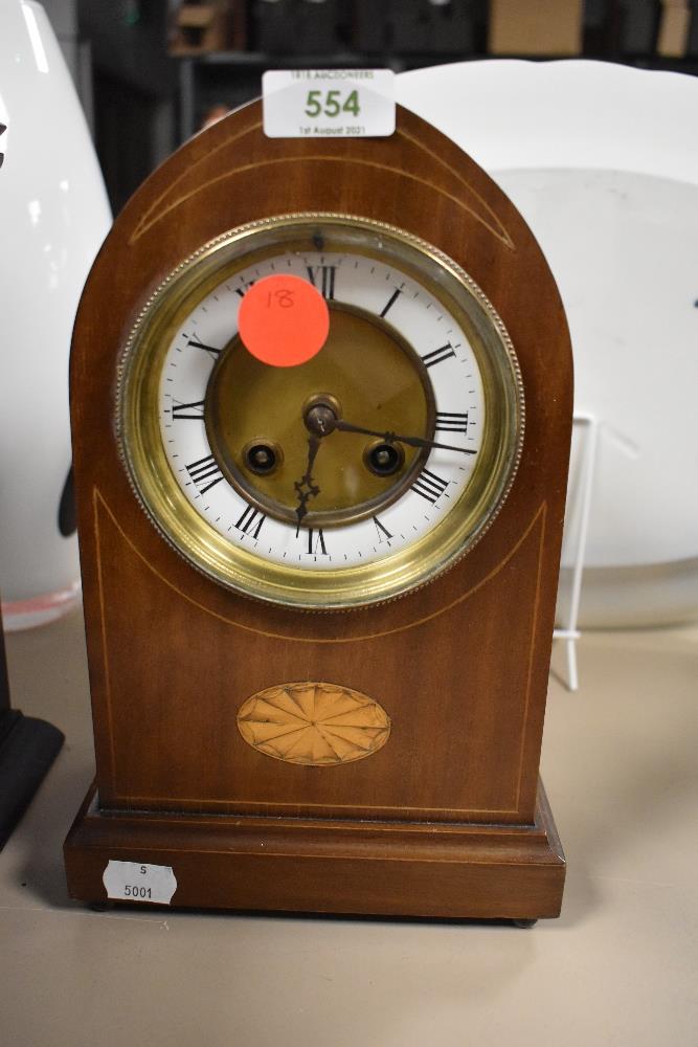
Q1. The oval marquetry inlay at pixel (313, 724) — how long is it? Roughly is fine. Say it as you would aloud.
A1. Six centimetres

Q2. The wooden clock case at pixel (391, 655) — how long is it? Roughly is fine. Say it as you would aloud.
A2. Twenty-eight centimetres

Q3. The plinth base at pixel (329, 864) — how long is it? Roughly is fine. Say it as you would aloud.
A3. Eighteen centimetres

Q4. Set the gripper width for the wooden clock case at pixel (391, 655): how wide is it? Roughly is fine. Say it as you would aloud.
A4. Seventeen centimetres

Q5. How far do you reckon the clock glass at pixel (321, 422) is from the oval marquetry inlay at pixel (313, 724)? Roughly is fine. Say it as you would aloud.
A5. Eleven centimetres

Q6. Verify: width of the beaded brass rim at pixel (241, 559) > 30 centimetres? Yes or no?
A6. No

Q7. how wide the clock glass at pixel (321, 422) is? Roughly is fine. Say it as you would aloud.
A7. Fourteen centimetres

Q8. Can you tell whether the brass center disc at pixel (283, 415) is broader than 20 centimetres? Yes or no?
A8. No

